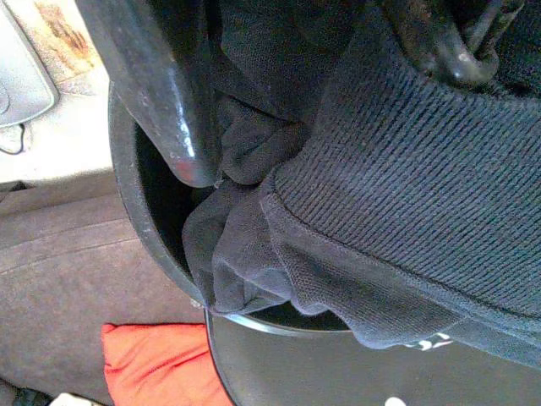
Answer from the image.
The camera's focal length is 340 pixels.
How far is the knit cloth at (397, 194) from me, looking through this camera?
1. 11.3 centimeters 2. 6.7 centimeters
2. 6.7 centimeters
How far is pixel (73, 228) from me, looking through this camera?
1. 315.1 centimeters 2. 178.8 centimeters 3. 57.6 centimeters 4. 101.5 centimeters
3. 57.6 centimeters
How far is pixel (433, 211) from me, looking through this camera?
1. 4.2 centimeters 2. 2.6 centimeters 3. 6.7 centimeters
3. 6.7 centimeters
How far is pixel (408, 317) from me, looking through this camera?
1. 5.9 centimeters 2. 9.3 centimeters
2. 9.3 centimeters
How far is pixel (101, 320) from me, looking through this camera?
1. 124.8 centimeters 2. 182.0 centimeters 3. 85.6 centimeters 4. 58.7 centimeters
4. 58.7 centimeters
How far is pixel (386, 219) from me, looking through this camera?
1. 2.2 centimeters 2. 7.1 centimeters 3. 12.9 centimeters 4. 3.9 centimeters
2. 7.1 centimeters
